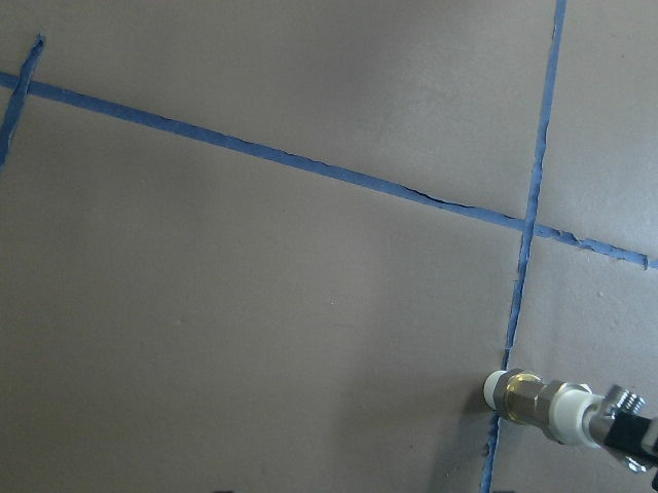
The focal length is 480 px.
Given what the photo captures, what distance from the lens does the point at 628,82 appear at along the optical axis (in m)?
0.450

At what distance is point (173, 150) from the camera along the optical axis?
1.137 feet

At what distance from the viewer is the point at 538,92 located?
0.425m

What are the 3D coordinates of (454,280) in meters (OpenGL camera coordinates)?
(0.102, -0.026, -0.391)

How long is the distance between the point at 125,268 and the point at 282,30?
8.51 inches

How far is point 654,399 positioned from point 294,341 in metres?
0.332

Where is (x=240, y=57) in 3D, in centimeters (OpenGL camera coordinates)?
(-6.8, 14.7, -36.4)

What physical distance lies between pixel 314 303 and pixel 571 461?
259 millimetres

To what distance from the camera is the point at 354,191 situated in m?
0.377

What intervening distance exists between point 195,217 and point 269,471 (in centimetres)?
19.1

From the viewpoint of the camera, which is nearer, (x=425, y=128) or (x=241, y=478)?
(x=241, y=478)

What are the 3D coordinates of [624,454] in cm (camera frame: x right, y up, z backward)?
(16.1, -11.2, -26.0)

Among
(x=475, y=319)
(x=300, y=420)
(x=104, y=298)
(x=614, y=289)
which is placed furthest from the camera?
(x=614, y=289)

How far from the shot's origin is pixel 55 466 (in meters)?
0.312

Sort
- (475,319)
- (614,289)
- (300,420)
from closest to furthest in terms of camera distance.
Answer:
(300,420) → (475,319) → (614,289)

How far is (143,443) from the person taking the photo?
1.069 ft

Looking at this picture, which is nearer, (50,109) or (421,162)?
(50,109)

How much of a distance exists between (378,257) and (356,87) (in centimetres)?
13.7

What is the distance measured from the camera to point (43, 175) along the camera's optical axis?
325mm

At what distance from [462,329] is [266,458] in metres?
0.181

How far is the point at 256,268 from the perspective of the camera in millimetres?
354

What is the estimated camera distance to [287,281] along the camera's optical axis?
0.359 metres

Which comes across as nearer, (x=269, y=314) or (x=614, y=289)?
(x=269, y=314)
